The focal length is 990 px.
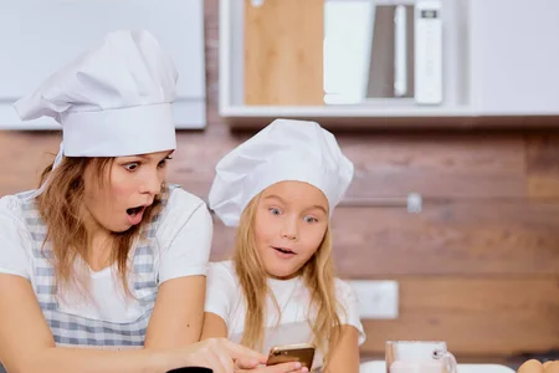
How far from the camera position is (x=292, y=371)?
1.24m

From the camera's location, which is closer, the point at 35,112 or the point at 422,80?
the point at 35,112

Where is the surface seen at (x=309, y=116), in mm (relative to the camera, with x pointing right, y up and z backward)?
(83, 192, -2701)

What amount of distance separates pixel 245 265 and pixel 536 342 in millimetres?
1304

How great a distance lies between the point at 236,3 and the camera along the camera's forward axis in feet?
9.51

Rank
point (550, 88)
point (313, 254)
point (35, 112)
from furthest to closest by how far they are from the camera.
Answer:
point (550, 88), point (313, 254), point (35, 112)

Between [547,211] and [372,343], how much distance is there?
25.6 inches

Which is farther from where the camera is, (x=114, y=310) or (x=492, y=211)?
(x=492, y=211)

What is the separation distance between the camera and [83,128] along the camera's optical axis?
151 centimetres

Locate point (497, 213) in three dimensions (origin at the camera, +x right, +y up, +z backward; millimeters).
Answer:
(641, -79, -2919)

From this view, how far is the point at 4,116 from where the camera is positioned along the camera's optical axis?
278 centimetres

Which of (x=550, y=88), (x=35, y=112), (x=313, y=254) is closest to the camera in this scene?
(x=35, y=112)

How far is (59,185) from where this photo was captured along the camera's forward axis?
1.59m

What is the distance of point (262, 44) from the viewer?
8.86 feet

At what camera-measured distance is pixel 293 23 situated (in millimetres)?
2704

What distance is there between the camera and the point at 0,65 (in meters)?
2.67

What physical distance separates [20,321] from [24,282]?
86 mm

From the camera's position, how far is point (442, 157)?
2.92m

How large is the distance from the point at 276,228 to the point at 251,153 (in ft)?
0.54

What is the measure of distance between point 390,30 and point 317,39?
0.22m

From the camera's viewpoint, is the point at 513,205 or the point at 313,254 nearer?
the point at 313,254

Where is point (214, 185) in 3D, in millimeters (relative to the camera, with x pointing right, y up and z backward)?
(-134, 1, -2015)

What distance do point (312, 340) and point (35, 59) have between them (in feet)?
4.10
